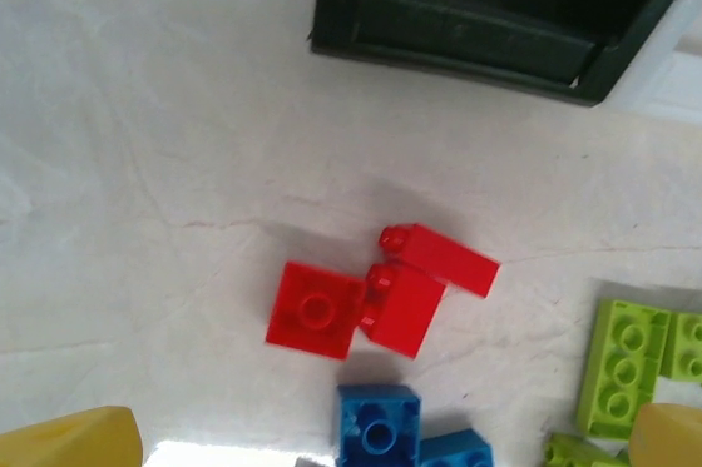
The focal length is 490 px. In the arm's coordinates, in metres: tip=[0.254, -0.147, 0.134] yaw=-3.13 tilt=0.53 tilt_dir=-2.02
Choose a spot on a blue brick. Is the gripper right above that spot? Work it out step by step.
Blue brick: pixel (380, 416)
Where the gripper would land: (319, 343)
Error right in the image ≈ 0.024 m
Error up in the image ≈ -0.030 m
Image right, in the arm's axes = (cos(yaw), sin(yaw)) = (cos(-3.13), sin(-3.13)) = (-1.000, -0.012)
Image up, in the arm's axes = (-sin(yaw), cos(yaw)) = (0.012, -1.000)
Move = error right * image right + error up * image up = 0.024 * (-1.000, -0.012) + (-0.030) * (0.012, -1.000) = (-0.024, 0.030) m
Target = tip + move = (0.254, -0.147) + (-0.024, 0.030) = (0.230, -0.117) m
Length of the move = sqrt((-0.024)^2 + 0.030^2) = 0.038 m
Lined up (within 0.02 m)? 0.038 >= 0.02, so no
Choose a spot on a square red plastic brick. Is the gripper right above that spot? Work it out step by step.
Square red plastic brick: pixel (316, 313)
Where the gripper would land: (319, 343)
Error right in the image ≈ -0.001 m
Error up in the image ≈ 0.011 m
Image right, in the arm's axes = (cos(yaw), sin(yaw)) = (cos(-3.13), sin(-3.13)) = (-1.000, -0.012)
Image up, in the arm's axes = (-sin(yaw), cos(yaw)) = (0.012, -1.000)
Move = error right * image right + error up * image up = -0.001 * (-1.000, -0.012) + 0.011 * (0.012, -1.000) = (0.001, -0.011) m
Target = tip + move = (0.254, -0.147) + (0.001, -0.011) = (0.255, -0.158) m
Length of the move = sqrt(0.001^2 + (-0.011)^2) = 0.011 m
Lined up (within 0.02 m)? 0.011 < 0.02, so yes
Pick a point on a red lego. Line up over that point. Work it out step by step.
Red lego: pixel (414, 244)
Where the gripper would land: (319, 343)
Error right in the image ≈ 0.034 m
Error up in the image ≈ 0.037 m
Image right, in the arm's axes = (cos(yaw), sin(yaw)) = (cos(-3.13), sin(-3.13)) = (-1.000, -0.012)
Image up, in the arm's axes = (-sin(yaw), cos(yaw)) = (0.012, -1.000)
Move = error right * image right + error up * image up = 0.034 * (-1.000, -0.012) + 0.037 * (0.012, -1.000) = (-0.034, -0.037) m
Target = tip + move = (0.254, -0.147) + (-0.034, -0.037) = (0.220, -0.184) m
Length of the move = sqrt((-0.034)^2 + (-0.037)^2) = 0.050 m
Lined up already (within 0.02 m)? 0.050 >= 0.02, so no
